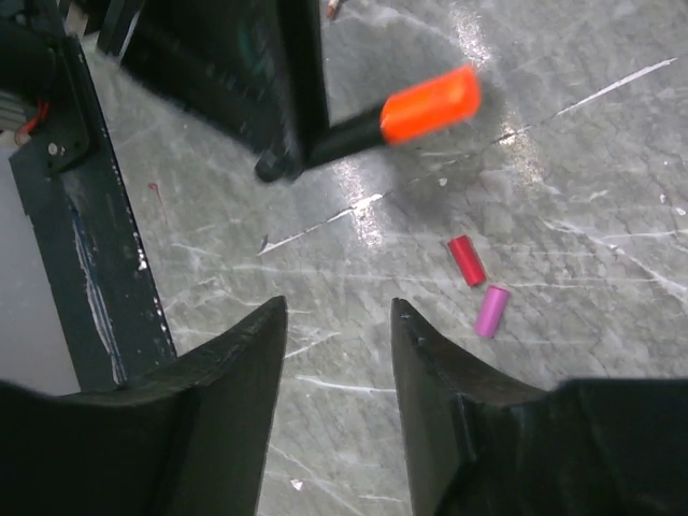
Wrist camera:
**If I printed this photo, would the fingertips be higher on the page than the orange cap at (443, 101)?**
No

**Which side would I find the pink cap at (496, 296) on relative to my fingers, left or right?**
Right

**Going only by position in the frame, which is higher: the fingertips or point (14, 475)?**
The fingertips

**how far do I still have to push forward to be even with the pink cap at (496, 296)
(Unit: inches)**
Approx. 2.5 in

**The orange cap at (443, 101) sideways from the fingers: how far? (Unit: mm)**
37 mm to the right

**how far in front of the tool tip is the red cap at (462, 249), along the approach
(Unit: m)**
Approx. 0.089 m

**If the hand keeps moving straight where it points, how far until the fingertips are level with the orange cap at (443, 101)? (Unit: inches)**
Approx. 2.2 in

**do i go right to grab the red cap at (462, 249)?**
Yes

